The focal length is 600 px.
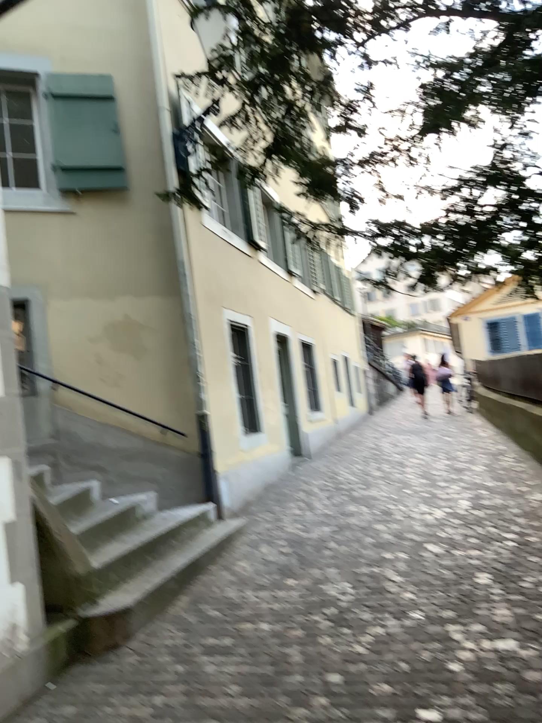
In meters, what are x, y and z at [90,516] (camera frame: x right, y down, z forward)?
(-1.39, 1.20, 4.61)

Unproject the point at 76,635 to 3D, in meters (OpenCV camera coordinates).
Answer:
(-1.13, 1.59, 3.48)

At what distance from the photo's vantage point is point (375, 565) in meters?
4.49

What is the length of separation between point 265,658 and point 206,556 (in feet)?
5.93

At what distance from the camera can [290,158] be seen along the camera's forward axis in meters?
3.88

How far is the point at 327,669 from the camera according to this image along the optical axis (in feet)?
9.95

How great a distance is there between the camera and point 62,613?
11.6 feet

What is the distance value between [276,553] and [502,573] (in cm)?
180

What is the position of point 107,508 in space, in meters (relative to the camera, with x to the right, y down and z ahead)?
(-1.34, 1.21, 4.90)

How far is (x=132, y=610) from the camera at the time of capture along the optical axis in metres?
3.90

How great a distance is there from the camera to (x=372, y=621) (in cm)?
352

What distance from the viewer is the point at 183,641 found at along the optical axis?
352 centimetres

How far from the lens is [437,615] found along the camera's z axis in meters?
3.48

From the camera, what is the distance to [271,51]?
3.29 m
